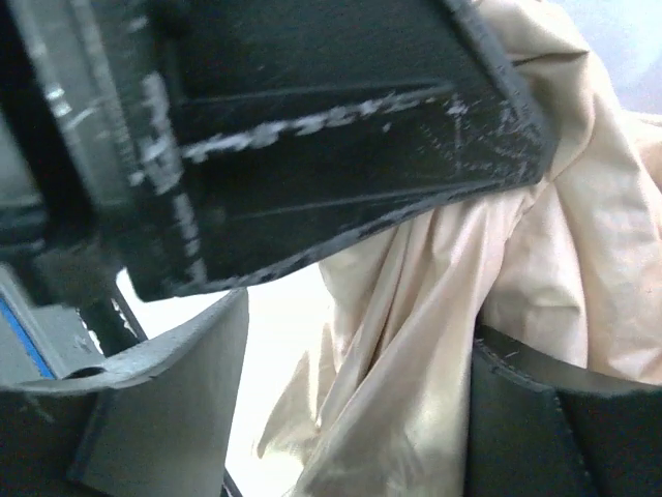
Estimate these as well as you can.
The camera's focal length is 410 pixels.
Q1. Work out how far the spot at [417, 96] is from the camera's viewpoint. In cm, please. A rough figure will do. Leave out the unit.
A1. 7

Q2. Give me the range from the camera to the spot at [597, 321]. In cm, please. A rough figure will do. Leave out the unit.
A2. 11

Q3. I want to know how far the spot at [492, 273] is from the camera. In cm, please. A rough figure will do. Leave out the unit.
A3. 10

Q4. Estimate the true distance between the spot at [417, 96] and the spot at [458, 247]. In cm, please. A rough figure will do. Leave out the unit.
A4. 4

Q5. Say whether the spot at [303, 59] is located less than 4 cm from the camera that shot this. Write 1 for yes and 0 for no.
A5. 0

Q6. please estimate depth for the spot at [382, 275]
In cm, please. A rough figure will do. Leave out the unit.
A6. 11

